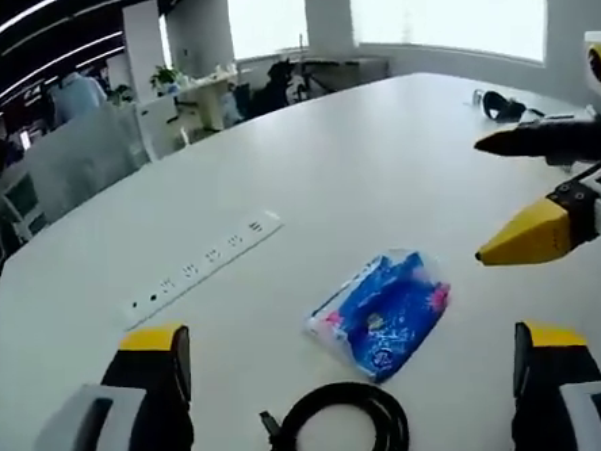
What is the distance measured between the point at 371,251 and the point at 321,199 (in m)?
0.15

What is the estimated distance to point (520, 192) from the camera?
40.8 cm

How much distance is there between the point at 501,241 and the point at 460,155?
0.54 meters

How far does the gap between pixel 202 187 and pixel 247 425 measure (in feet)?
1.64

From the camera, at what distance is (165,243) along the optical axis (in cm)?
46.5

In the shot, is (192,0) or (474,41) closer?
(474,41)

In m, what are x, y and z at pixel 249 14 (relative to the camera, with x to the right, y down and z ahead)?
(-0.808, -2.813, 3.080)

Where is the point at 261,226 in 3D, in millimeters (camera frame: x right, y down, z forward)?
(-62, 3, 456)

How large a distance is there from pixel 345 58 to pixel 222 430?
2631mm

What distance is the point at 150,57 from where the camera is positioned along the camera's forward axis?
4.13m

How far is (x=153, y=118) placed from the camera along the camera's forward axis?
8.042 feet

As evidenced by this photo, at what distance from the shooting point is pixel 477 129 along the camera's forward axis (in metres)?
0.67

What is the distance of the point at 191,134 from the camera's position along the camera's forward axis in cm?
405.9

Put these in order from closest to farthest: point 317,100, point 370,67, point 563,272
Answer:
point 563,272, point 317,100, point 370,67

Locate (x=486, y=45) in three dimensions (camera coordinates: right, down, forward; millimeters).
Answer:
(1303, -1306, 1440)

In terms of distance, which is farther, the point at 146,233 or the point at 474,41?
the point at 474,41

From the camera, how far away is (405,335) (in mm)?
250

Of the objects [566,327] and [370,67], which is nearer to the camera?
[566,327]

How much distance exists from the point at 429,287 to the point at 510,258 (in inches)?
7.41

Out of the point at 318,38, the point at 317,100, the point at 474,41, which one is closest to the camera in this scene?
the point at 317,100

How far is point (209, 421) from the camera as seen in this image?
0.22 meters

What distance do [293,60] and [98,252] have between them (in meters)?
2.77

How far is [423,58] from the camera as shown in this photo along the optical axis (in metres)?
1.86
